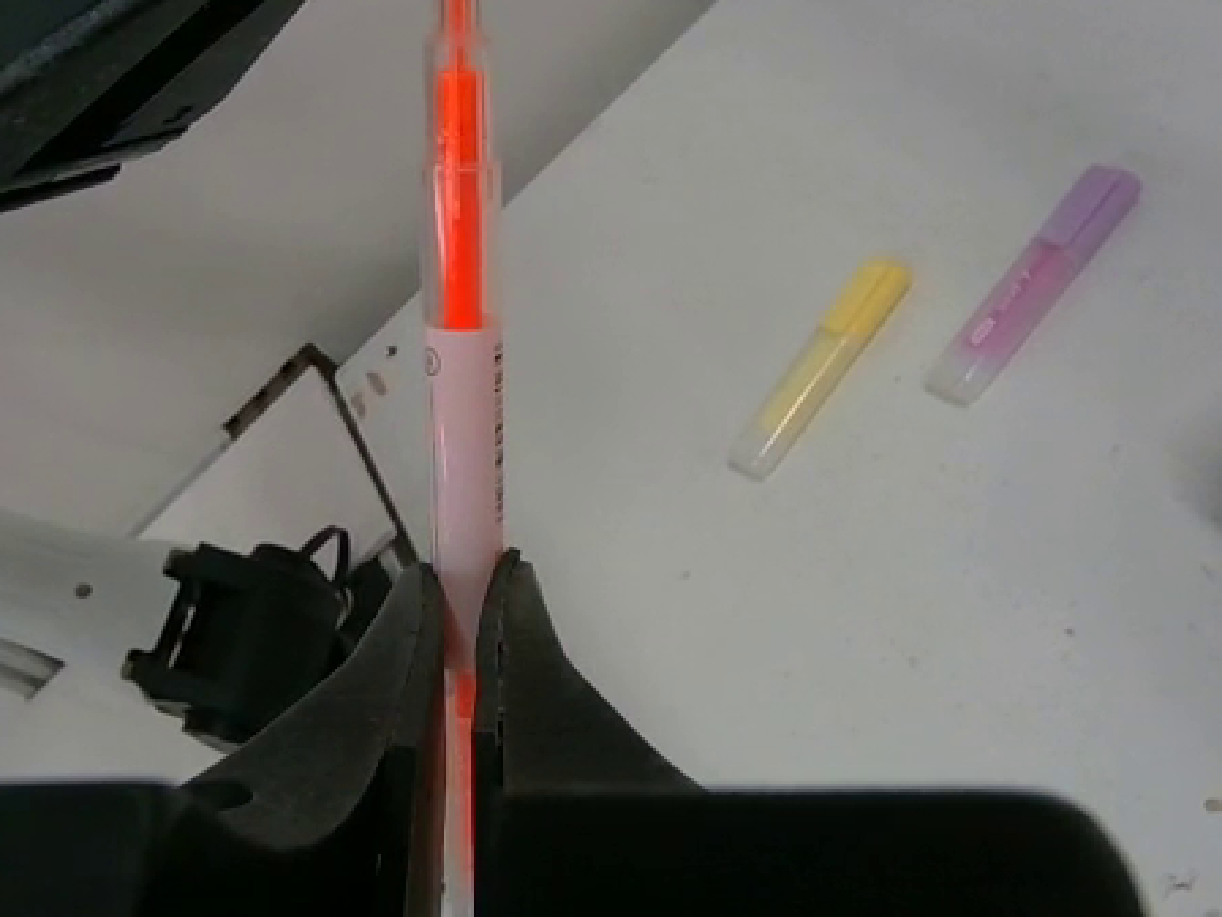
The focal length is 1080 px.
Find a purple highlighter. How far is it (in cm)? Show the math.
Pixel: (1103, 194)
Edges: (942, 396), (1123, 171)
Apparent size = sqrt((1123 - 942)^2 + (396 - 171)^2) = 289 px
Actual size: about 11.7 cm
Depth = focal length * actual size / apparent size = 1080 * 11.7 / 289 = 43.7 cm
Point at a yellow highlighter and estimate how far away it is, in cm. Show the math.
Pixel: (874, 292)
Edges: (740, 472), (896, 262)
Apparent size = sqrt((896 - 740)^2 + (472 - 262)^2) = 262 px
Actual size: about 11.9 cm
Depth = focal length * actual size / apparent size = 1080 * 11.9 / 262 = 49.1 cm
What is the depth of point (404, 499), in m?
0.640
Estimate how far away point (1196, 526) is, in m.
0.371
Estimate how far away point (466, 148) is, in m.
0.125
